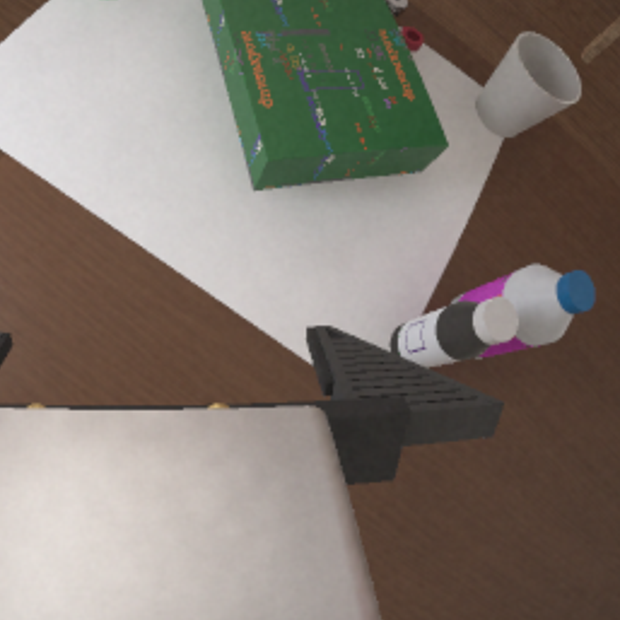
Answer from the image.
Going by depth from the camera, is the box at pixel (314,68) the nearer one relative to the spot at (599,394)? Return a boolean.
true
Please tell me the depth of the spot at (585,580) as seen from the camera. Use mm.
About 477 mm.
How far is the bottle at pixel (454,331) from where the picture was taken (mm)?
360 mm from the camera.
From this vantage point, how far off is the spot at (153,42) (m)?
Roughly 0.447 m from the viewpoint.
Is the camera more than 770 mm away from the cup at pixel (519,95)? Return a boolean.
false
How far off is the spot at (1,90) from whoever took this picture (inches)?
15.5 in from the camera.
